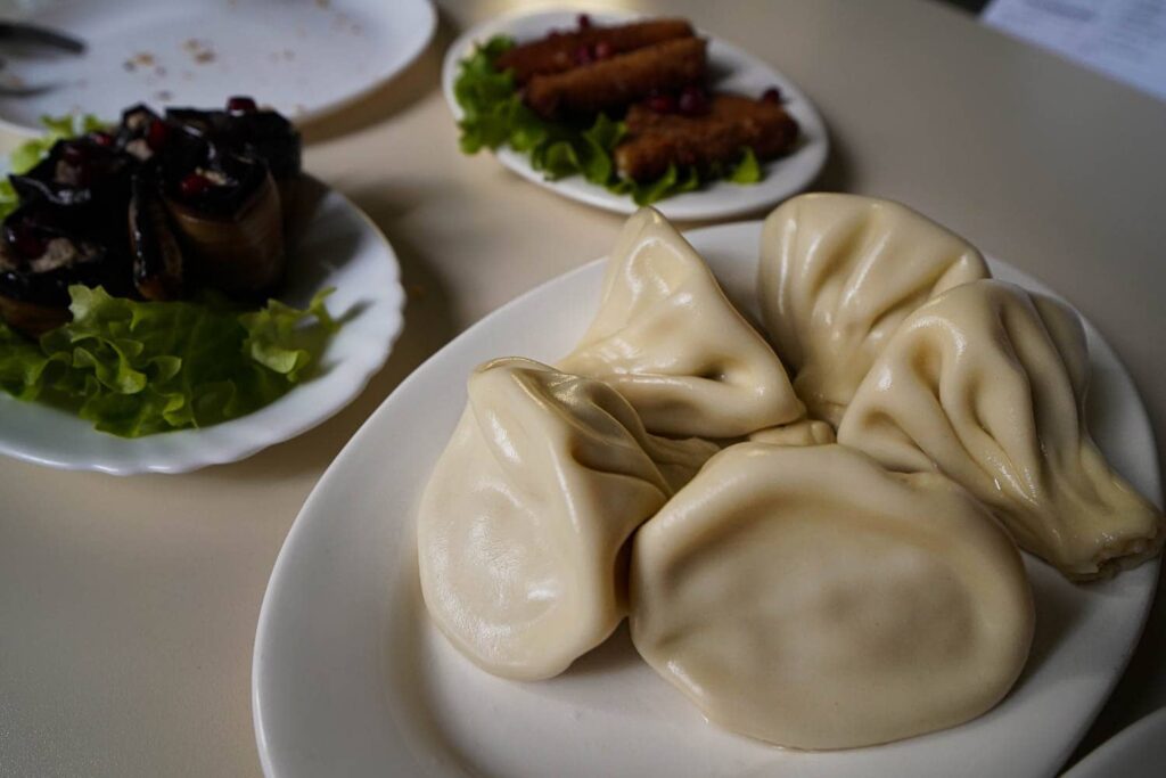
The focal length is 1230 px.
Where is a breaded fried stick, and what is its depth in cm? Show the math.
Location: (585, 40)
Edges: (494, 65), (688, 23)
Size in the image = √((688 - 494)² + (65 - 23)²) = 198 px
Physical size ≈ 8.2 cm
Distance from the camera = focal length × physical size / size in the image = 1230 × 8.2 / 198 = 50.9 cm
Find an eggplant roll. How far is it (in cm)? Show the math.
Location: (226, 218)
Edges: (191, 153), (263, 292)
Size in the image = √((263 - 191)² + (292 - 153)²) = 157 px
Physical size ≈ 4.9 cm
Distance from the camera = focal length × physical size / size in the image = 1230 × 4.9 / 157 = 38.4 cm
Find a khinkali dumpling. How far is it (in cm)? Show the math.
Location: (830, 599)
Edges: (634, 568), (1029, 628)
Size in the image = √((1029 - 634)² + (628 - 568)²) = 400 px
Physical size ≈ 9.5 cm
Distance from the camera = focal length × physical size / size in the image = 1230 × 9.5 / 400 = 29.2 cm
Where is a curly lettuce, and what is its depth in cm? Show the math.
Location: (561, 140)
Edges: (453, 91), (755, 182)
Size in the image = √((755 - 453)² + (182 - 91)²) = 315 px
Physical size ≈ 11.8 cm
Distance from the camera = focal length × physical size / size in the image = 1230 × 11.8 / 315 = 46.1 cm
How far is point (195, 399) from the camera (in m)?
0.36
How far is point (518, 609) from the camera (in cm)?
30.0
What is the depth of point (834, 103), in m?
0.52
